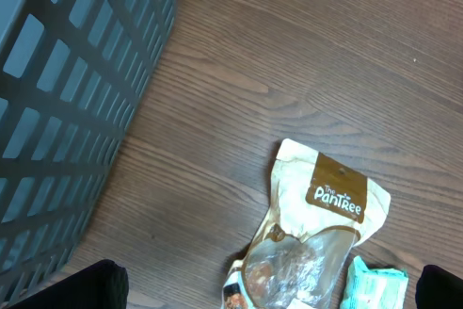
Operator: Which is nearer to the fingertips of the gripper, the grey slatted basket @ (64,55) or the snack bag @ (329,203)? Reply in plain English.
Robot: The grey slatted basket is nearest.
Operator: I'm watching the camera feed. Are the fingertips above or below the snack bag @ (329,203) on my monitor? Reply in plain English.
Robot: In the frame, the fingertips are below the snack bag @ (329,203).
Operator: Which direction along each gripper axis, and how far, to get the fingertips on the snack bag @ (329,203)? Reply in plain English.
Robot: Using the gripper's own axes, the move from the fingertips to the snack bag @ (329,203) is 6.5 cm to the right, 10.6 cm down and 21.1 cm forward.
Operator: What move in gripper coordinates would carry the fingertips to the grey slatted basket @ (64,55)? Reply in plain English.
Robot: Shift 11.1 cm to the left, 5.6 cm up and 10.4 cm forward.
